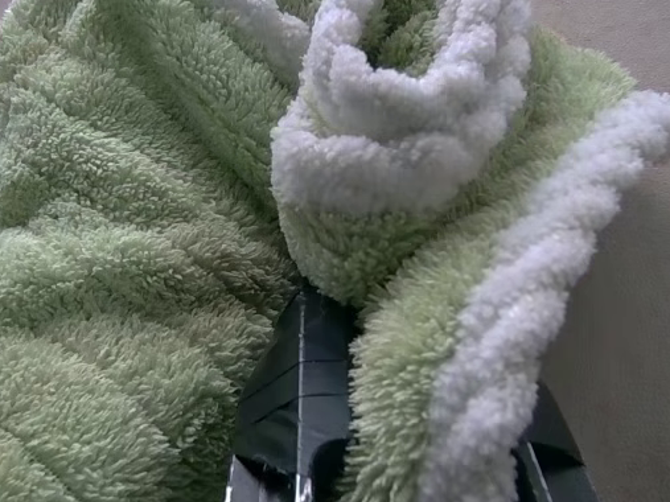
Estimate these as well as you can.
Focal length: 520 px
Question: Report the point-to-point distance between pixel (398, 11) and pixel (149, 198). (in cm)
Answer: around 4.8 cm

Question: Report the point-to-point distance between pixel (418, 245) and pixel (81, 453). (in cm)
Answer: around 5.0 cm

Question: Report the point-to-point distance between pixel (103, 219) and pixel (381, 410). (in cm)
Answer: around 5.5 cm

